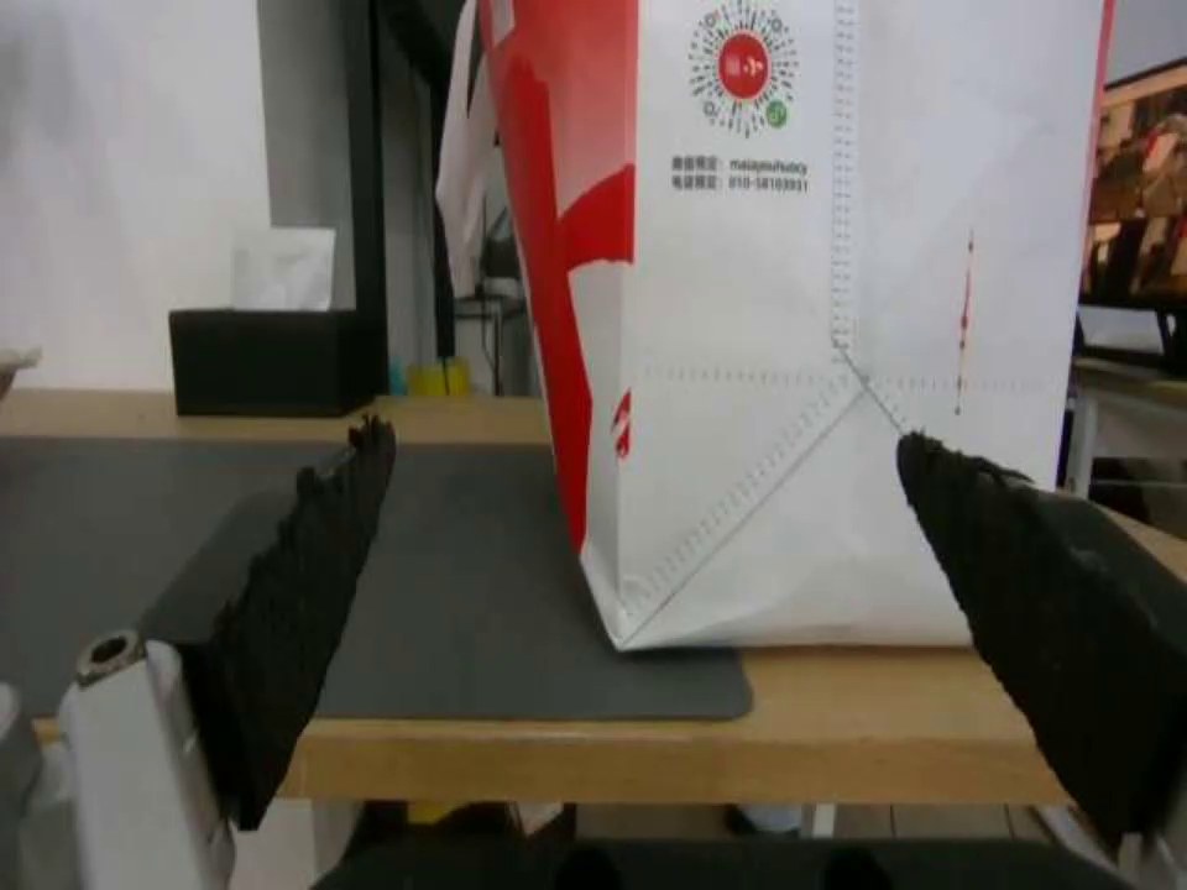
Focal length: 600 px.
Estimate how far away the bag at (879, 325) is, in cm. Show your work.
True size: about 24.9 cm
Opposite edges: (533, 325), (1073, 325)
Size in the image = 1073 - 533 = 540 px
Depth = focal length * true size / size in the image = 600 * 24.9 / 540 = 27.7 cm
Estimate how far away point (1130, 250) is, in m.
1.08
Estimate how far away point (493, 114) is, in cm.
32.8
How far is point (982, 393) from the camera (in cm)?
26.0
